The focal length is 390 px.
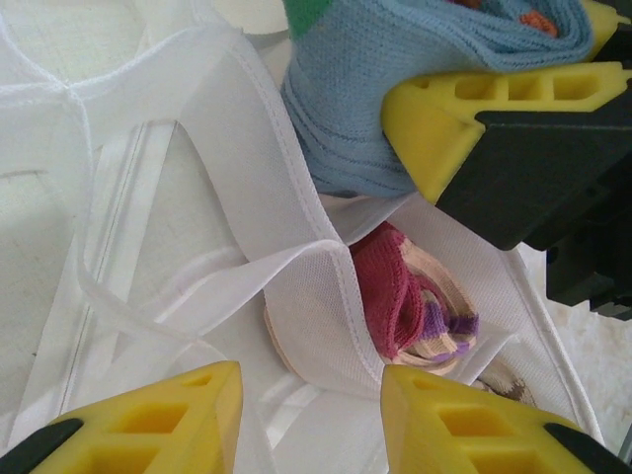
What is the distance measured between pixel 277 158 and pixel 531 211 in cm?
8.5

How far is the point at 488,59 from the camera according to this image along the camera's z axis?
0.329 feet

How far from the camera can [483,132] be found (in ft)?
0.331

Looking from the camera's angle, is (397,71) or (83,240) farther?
(83,240)

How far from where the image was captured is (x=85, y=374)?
0.498 feet

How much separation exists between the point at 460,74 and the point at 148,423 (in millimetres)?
117

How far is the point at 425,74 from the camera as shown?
0.372 ft

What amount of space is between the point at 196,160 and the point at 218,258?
0.176 ft

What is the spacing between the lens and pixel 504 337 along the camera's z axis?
0.171 meters

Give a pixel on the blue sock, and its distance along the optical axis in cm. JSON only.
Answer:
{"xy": [348, 99], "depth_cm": 11.8}

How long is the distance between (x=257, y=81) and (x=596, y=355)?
497mm

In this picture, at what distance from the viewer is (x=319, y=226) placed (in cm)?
13.2

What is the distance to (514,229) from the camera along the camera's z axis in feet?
0.414

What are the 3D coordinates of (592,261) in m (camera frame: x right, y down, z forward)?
(0.086, 0.006, 0.117)

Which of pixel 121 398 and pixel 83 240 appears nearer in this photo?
pixel 121 398

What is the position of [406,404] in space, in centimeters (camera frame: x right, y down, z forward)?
(1.8, 3.1, 7.2)

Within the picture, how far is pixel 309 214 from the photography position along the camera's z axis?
134 millimetres

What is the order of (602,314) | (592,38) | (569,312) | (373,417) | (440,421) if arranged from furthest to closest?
(569,312) → (373,417) → (602,314) → (592,38) → (440,421)
